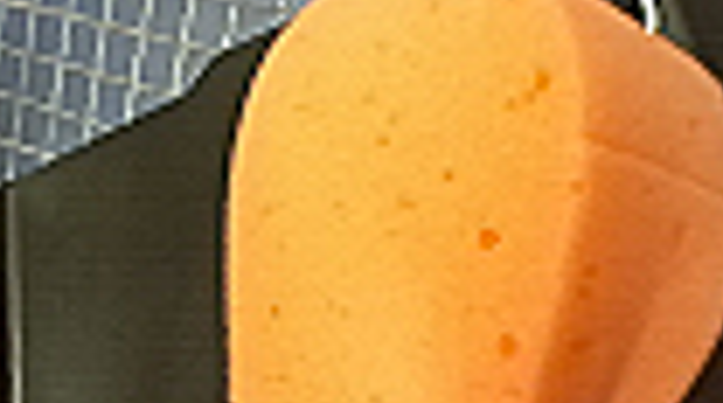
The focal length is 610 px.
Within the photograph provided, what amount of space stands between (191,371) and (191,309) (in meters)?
0.032

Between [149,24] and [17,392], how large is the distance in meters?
0.386

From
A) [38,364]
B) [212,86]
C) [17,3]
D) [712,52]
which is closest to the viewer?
[712,52]

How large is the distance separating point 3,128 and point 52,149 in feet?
0.259

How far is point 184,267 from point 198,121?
3.24 inches

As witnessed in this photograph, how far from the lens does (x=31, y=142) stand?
701mm

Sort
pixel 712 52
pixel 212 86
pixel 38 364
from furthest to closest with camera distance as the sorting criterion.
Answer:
pixel 38 364
pixel 212 86
pixel 712 52

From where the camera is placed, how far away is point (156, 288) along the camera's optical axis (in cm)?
33.3

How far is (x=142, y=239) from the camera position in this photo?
343mm

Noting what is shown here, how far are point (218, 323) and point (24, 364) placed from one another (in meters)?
0.149

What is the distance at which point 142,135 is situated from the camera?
36.0 centimetres

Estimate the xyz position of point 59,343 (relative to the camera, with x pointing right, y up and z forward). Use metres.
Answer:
(-0.174, -0.083, 0.360)

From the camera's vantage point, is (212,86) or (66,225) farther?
(66,225)

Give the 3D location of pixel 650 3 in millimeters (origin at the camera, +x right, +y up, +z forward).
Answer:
(93, 64, 190)

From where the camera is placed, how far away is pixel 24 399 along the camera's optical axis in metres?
0.364

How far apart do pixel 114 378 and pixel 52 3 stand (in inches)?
19.69

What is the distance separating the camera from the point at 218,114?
0.283m

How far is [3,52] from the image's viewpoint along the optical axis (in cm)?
71.0

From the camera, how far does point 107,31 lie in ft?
2.116

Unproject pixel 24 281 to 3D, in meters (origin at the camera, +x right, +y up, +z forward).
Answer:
(-0.207, -0.049, 0.383)

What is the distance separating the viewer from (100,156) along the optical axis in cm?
37.5

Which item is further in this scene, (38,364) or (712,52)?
(38,364)
